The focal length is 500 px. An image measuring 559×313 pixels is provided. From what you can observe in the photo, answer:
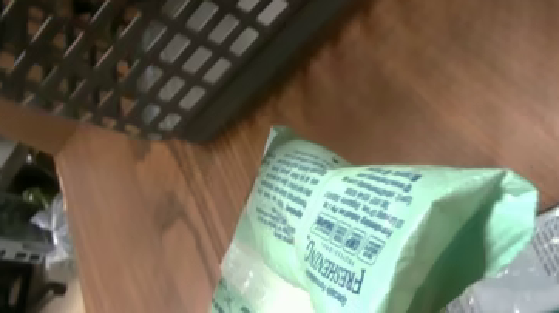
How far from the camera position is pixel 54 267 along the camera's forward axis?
8.047 feet

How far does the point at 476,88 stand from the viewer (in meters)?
0.321

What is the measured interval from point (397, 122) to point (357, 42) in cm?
9.4

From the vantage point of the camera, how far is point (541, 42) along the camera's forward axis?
0.978ft

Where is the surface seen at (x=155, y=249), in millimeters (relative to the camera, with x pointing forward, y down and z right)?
(527, 95, -124)

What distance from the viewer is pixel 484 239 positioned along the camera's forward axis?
9.1 centimetres

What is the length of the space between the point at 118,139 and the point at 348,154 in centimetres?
38.7

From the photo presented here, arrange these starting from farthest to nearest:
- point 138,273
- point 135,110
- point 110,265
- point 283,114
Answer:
point 110,265 > point 138,273 > point 283,114 > point 135,110

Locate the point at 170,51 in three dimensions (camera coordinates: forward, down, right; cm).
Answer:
(39.4, -7.7, -7.8)

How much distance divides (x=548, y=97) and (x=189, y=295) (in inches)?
13.44

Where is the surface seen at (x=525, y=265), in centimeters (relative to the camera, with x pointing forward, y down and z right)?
(25.2, 5.9, 13.3)

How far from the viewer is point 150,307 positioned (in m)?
0.498

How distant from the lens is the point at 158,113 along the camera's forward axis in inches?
17.02

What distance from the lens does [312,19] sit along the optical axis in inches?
16.91

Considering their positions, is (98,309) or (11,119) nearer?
(98,309)

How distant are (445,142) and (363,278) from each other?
0.257m

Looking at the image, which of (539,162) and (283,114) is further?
(283,114)

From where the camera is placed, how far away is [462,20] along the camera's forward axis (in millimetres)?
348

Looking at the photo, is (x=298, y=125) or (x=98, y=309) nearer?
(x=298, y=125)

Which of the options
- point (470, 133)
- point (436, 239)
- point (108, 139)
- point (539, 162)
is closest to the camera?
point (436, 239)

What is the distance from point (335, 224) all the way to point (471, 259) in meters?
0.028

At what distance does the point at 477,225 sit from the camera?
0.089m

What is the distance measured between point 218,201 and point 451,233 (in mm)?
405
